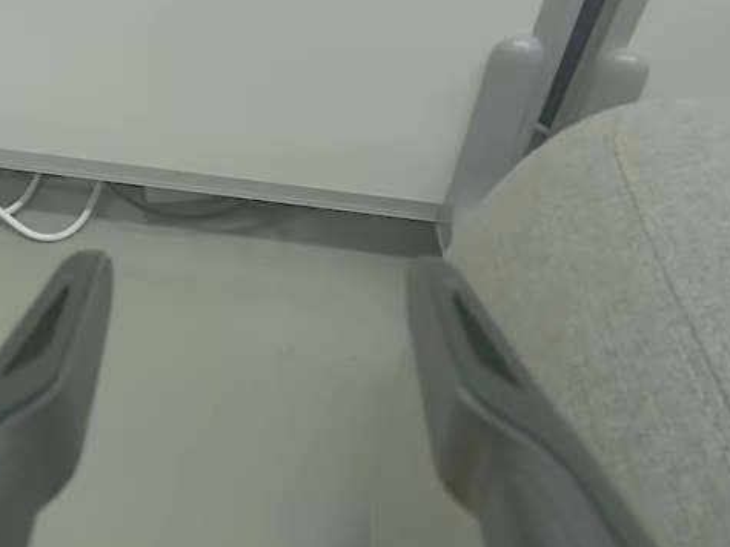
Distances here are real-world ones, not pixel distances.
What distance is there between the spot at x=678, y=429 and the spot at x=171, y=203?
61.1 cm
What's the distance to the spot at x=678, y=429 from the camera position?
18.5 cm
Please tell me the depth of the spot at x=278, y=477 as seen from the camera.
53.2 cm
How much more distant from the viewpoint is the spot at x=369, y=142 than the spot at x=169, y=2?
8.9 cm
